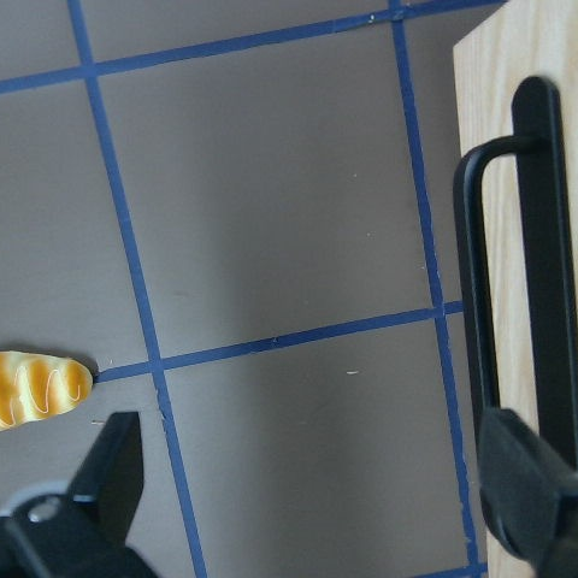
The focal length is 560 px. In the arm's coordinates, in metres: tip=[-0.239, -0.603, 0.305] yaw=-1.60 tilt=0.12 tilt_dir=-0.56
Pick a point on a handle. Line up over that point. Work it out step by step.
Handle: at (537, 139)
Spot straight below the gripper: (270, 297)
Error right in the picture ≈ 0.115 m
Error up in the picture ≈ 0.093 m
Picture right, in the arm's axes = (cos(yaw), sin(yaw)) = (cos(-1.60), sin(-1.60)) = (-0.029, -1.000)
Picture up, in the arm's axes = (-sin(yaw), cos(yaw)) = (1.000, -0.029)
Move = error right · picture right + error up · picture up = 0.115 · (-0.029, -1.000) + 0.093 · (1.000, -0.029) = (0.090, -0.118) m
New position = tip + move = (-0.239, -0.603) + (0.090, -0.118) = (-0.149, -0.721) m
Distance to move = √(0.090² + (-0.118)²) = 0.148 m
Lined up already (within 0.02 m)? 0.148 ≥ 0.02, so no
